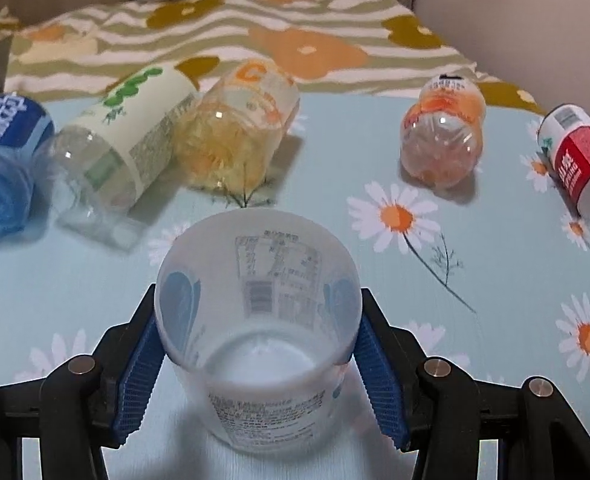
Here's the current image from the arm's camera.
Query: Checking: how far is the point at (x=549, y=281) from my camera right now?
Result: 20.4 cm
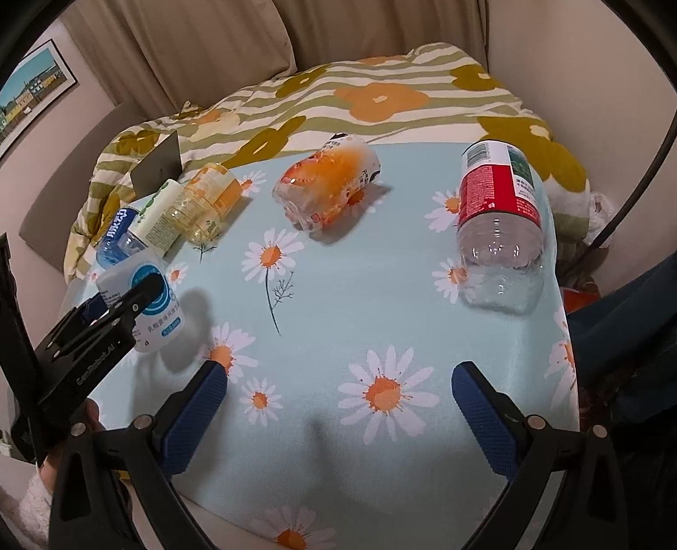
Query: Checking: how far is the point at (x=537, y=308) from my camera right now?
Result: 14.1 cm
